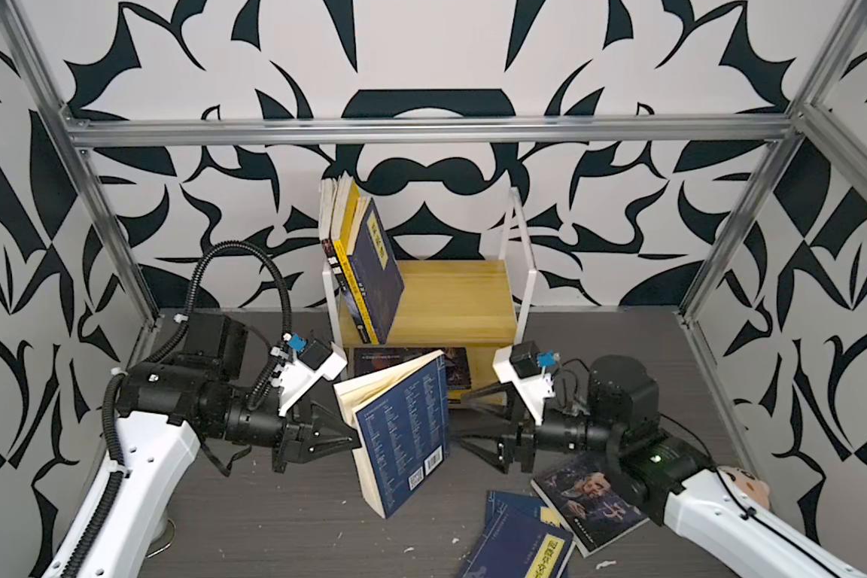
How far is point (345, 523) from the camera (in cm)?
93.8
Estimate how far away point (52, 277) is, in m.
0.94
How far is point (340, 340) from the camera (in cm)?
89.3
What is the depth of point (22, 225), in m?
0.87
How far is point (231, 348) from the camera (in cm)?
61.4
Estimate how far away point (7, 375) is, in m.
0.85
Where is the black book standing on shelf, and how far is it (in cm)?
(331, 253), 76.4 cm
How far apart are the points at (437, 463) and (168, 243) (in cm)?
75.4
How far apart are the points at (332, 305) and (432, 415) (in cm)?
24.7
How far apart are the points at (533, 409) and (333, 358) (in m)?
0.23
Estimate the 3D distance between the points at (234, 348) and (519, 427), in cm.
32.8
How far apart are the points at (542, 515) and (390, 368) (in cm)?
44.7
